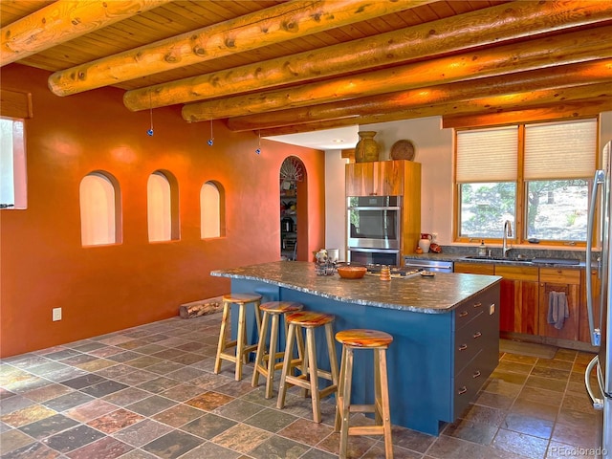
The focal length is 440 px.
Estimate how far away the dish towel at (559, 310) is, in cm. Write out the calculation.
Edges: (559, 291), (557, 329)
Physical size ≈ 37.9 cm
Size in pixels = √((559 - 557)² + (329 - 291)²) = 38 px
Depth = focal length × physical size / size in pixels = 440 × 37.9 / 38 = 438.8 cm
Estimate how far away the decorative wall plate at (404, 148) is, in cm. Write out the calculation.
Edges: (390, 150), (415, 150)
Physical size ≈ 33.2 cm
Size in pixels = 415 - 390 = 25 px
Depth = focal length × physical size / size in pixels = 440 × 33.2 / 25 = 584.3 cm
